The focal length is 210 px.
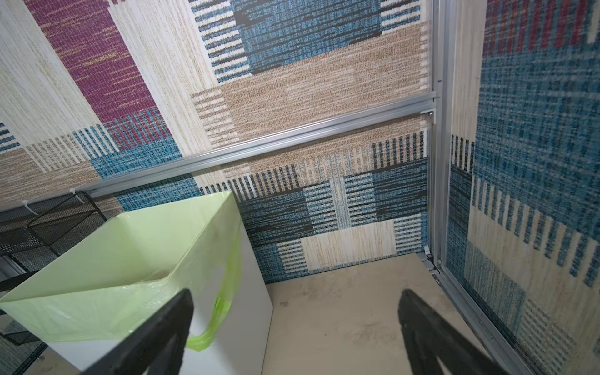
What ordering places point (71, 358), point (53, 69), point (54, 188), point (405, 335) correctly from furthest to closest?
point (54, 188), point (53, 69), point (71, 358), point (405, 335)

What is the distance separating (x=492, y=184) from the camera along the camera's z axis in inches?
14.07

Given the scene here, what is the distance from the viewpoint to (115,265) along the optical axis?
43.3cm

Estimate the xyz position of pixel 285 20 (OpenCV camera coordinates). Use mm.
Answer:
(-21, -277, 379)

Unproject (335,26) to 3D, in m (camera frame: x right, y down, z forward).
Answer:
(0.071, -0.271, 0.385)

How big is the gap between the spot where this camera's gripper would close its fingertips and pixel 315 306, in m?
0.480

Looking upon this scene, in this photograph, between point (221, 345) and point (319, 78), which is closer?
point (221, 345)

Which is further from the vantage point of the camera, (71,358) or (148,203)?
(148,203)

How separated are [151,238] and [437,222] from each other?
0.684 metres

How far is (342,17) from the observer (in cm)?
38.0

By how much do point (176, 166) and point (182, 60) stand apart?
199 mm

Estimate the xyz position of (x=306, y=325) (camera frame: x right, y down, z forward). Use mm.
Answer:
(21, 299, 481)

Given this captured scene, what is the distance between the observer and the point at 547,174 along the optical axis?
0.266m

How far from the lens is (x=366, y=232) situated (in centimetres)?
57.2

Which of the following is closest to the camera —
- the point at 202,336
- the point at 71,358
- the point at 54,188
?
the point at 202,336

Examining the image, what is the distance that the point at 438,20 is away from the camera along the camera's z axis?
0.367 m

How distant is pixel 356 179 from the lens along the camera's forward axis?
51.6cm

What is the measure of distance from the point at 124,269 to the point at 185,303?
19.55 inches

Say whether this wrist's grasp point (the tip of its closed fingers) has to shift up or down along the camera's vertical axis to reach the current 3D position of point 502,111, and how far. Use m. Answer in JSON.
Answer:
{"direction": "up", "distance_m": 0.151}

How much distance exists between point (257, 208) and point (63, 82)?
1.487 feet

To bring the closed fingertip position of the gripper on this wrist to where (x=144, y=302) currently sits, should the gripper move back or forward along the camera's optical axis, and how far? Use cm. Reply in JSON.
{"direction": "forward", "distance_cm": 15.1}

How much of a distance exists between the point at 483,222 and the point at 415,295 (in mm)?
433

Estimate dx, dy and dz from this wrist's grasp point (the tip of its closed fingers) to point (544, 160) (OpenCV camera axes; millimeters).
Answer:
(314, -79, 171)

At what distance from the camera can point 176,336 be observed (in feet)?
0.270

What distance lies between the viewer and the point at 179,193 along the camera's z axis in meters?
0.530

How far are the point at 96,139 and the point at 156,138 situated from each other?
131mm
